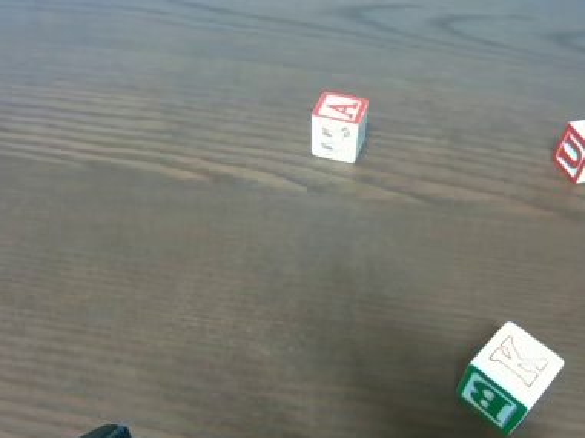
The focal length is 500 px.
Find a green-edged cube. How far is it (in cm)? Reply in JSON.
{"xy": [510, 377], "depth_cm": 20.3}
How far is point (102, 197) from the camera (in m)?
0.29
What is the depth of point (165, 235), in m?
0.28
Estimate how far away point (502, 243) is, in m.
0.29
